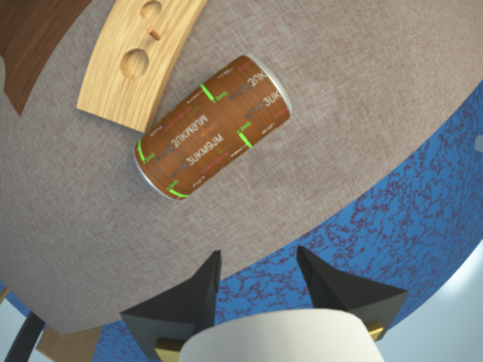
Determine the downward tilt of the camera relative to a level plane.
67 deg
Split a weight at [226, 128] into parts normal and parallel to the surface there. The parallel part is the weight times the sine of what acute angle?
8 deg
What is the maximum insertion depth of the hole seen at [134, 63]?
1.3 centimetres
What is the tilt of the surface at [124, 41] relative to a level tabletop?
0 deg
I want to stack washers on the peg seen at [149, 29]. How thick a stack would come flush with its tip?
2.6 centimetres
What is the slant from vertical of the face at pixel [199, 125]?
76 deg
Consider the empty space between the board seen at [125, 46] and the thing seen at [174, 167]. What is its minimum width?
0.7 centimetres
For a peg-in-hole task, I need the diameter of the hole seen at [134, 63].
3.0 centimetres
